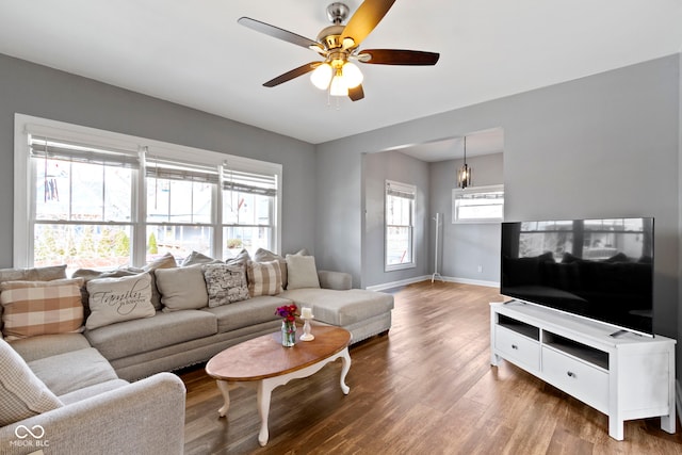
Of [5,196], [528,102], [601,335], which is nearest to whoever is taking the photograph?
[601,335]

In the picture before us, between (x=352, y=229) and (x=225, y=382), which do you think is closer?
(x=225, y=382)

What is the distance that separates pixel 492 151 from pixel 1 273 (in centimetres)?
723

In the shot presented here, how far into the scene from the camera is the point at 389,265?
6.53 m

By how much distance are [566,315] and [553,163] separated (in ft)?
4.70

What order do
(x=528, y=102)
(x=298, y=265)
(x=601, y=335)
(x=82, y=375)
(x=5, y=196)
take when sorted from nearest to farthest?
(x=82, y=375) → (x=601, y=335) → (x=5, y=196) → (x=528, y=102) → (x=298, y=265)

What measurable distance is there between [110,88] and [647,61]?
4856 mm

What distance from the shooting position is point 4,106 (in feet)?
8.75

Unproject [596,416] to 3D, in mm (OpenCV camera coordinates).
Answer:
(1732, 1280, 2152)

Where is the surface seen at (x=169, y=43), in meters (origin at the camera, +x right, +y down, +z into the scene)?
(-1.32, -1.42, 2.45)

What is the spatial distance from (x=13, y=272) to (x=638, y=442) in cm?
445

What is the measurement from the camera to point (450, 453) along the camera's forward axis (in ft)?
5.84

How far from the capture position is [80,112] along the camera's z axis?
119 inches

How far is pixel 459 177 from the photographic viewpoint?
205 inches

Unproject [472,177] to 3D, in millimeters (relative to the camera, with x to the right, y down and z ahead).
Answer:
(2850, -1085, 6867)

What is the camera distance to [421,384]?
2.57 meters

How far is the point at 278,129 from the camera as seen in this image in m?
4.57

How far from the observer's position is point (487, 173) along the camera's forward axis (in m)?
6.69

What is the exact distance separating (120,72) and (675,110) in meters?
4.67

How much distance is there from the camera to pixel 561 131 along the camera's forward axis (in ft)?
9.86

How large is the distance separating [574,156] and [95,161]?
4.59 m

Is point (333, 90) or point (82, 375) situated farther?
point (333, 90)
